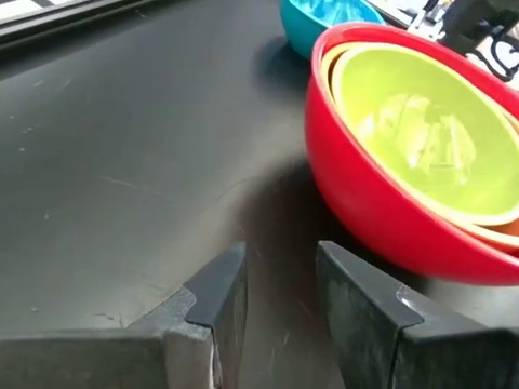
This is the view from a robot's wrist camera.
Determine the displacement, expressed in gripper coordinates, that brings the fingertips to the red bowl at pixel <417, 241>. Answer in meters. 0.09 m right, 0.04 m down, 0.09 m forward
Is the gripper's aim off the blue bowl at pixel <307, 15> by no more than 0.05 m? no
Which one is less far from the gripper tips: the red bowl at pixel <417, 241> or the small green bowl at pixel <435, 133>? the red bowl
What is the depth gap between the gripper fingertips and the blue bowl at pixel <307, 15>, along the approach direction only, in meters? roughly 0.38 m
